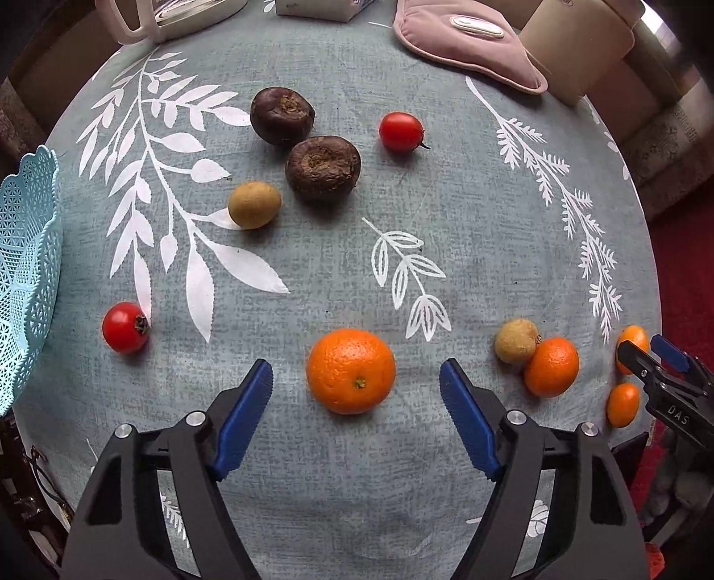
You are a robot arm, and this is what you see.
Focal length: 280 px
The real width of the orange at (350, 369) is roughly thirty-nine millimetres.
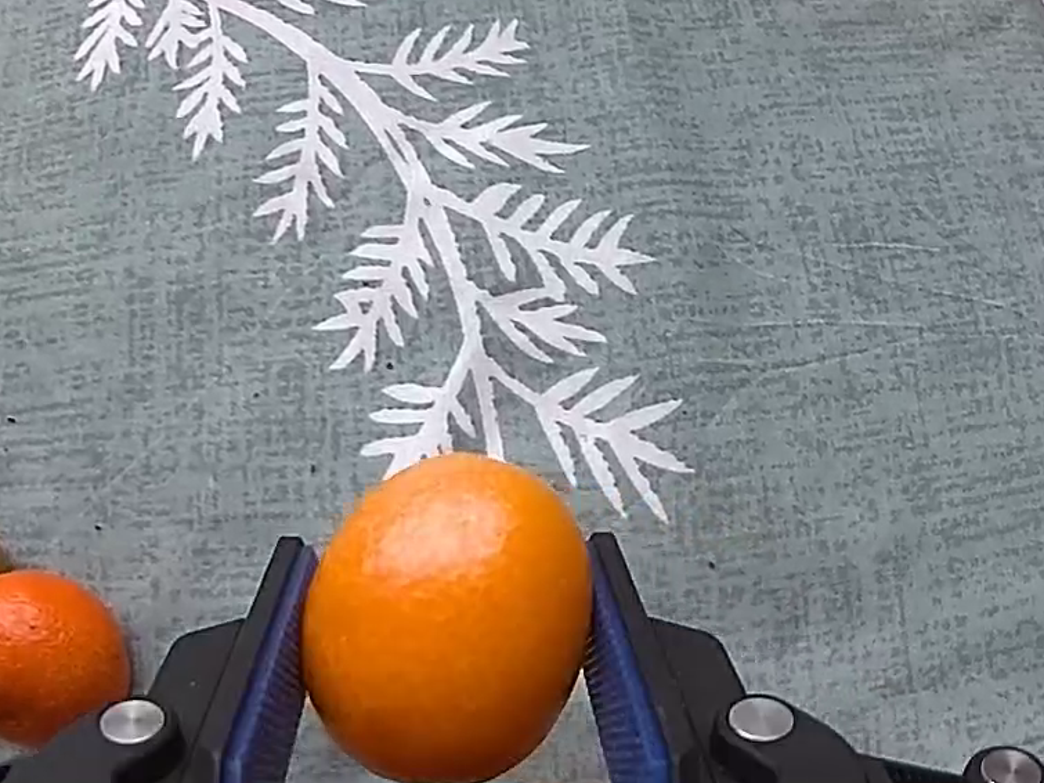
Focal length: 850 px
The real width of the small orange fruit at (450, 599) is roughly thirty-four millimetres.
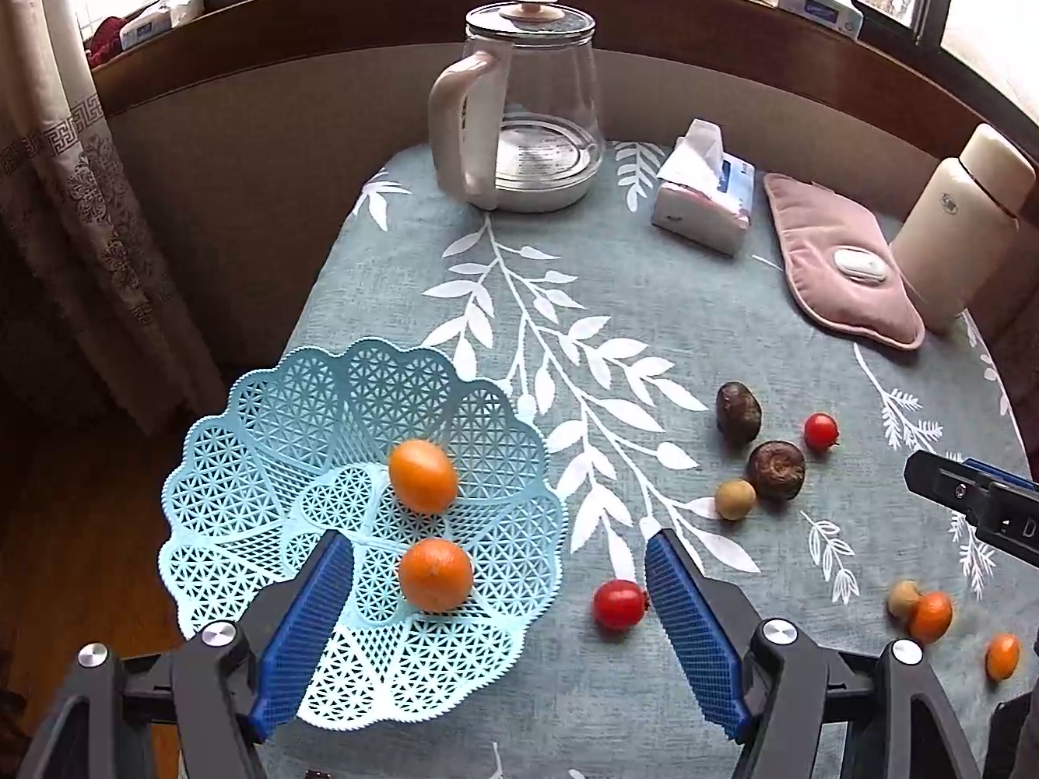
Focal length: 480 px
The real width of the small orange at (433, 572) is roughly thirty-eight millimetres.
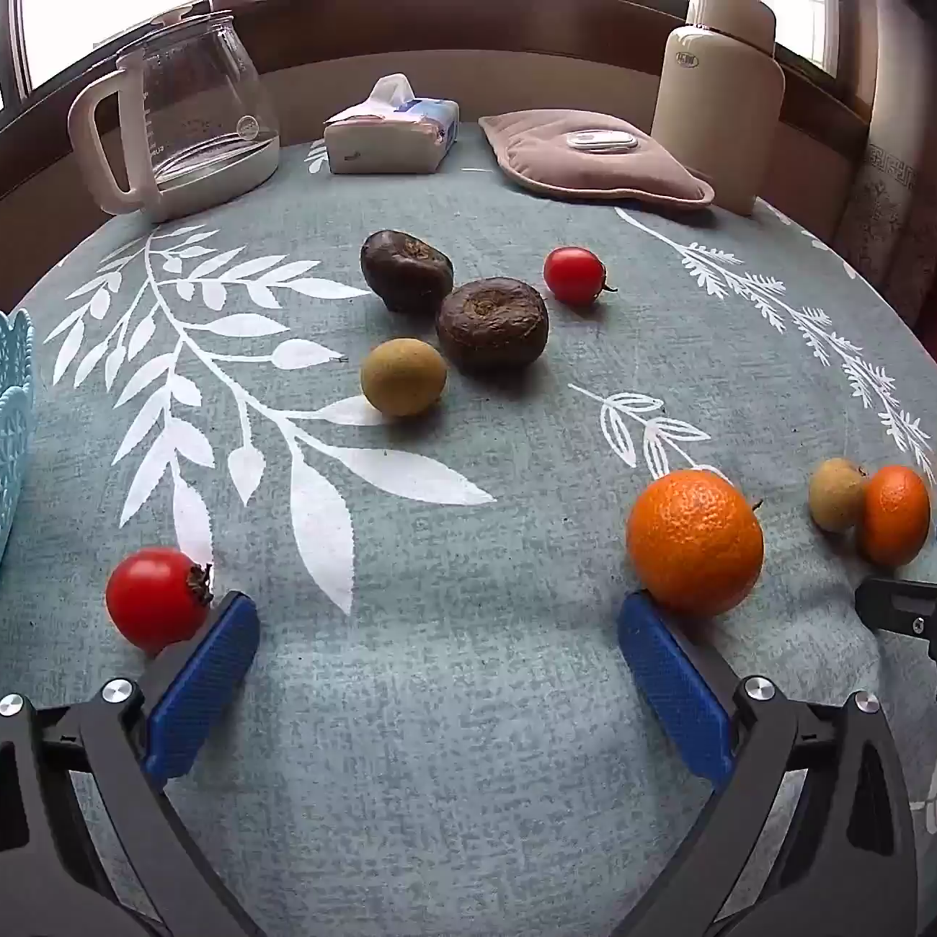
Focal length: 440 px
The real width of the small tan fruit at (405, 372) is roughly twenty-seven millimetres.
